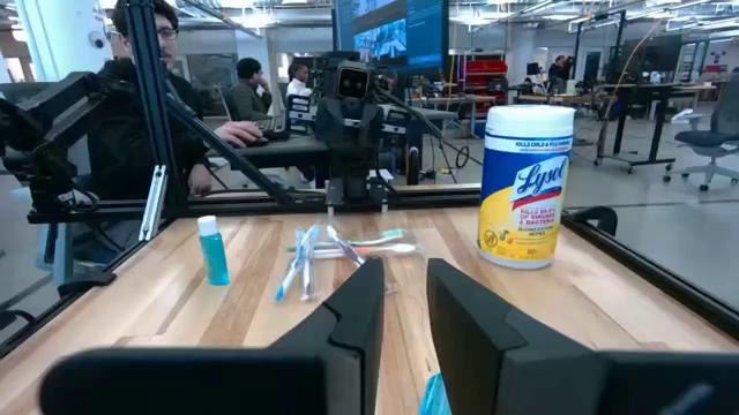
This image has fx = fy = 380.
The small blue mouthwash bottle at pixel (x=211, y=241): left or right of the hand? Tell me briefly.
=> Confirmed: left.
Distance the end effector must still advance to come level with the small blue mouthwash bottle at pixel (x=211, y=241), in millimeters? Answer in a sentence.
=> I'd say 334 millimetres.
